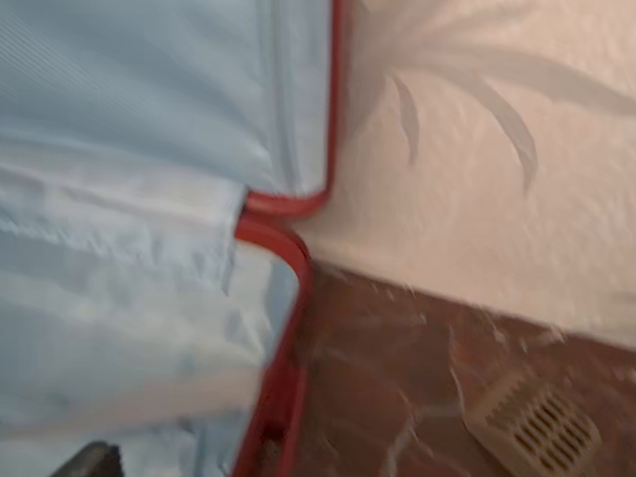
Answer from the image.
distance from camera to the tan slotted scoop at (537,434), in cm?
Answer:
45.4
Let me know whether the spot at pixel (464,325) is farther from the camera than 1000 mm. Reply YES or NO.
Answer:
NO
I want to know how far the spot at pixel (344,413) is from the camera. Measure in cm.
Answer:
47.8
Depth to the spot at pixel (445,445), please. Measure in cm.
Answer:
46.5
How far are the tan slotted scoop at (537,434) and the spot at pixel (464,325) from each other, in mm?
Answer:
137
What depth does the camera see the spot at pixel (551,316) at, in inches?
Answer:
23.4
